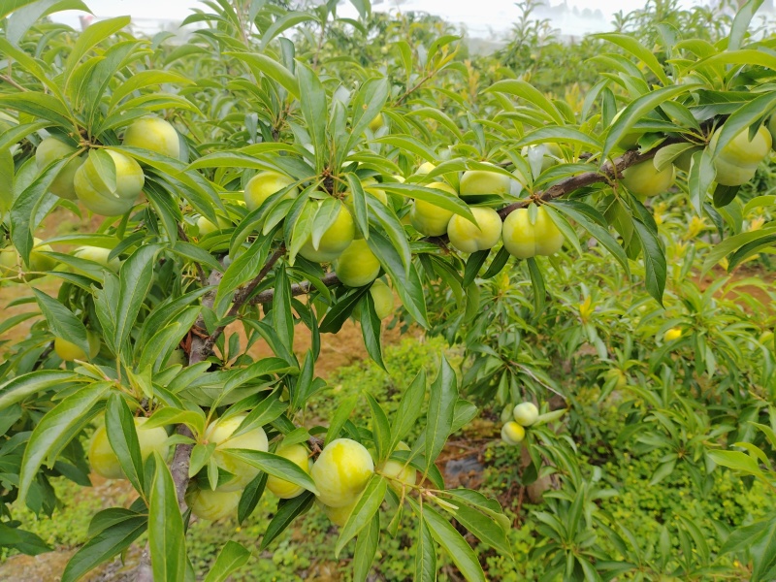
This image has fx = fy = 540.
- Of point x=530, y=223 and the narrow lanceolate leaf at x=58, y=431, is the latter farther from the camera? Write 1 for yes and 0 for no.
- 0
- Estimate, in the real 3D scene, the distance from point x=486, y=188 to the narrow lanceolate leaf at x=58, y=431. Tell me briefly.
- About 463 millimetres apart.
- distance camera point x=530, y=232
Tell me briefly.
- 585 millimetres.
- Report the depth value at point x=60, y=138. Tell me briefly.
- About 521 millimetres from the camera.
- What's the distance from my viewpoint to point x=486, y=188? Tell me briefly.
- Point x=486, y=188 sits about 601 millimetres away.
- How far are point x=530, y=232 and point x=60, y=138 from each other? Tell me briefly.
- ~481 millimetres
